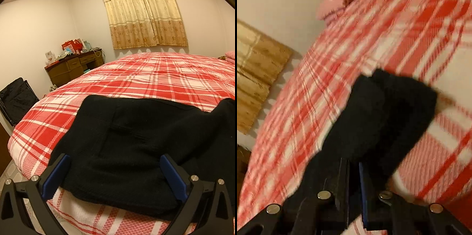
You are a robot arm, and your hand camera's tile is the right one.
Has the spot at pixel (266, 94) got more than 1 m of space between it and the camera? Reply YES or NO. YES
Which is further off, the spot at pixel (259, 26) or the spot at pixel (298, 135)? the spot at pixel (259, 26)
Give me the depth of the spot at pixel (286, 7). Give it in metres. 1.8 m
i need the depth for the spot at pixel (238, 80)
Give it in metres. 1.9 m
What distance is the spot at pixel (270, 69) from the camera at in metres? 2.0 m
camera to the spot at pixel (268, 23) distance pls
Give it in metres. 1.8 m
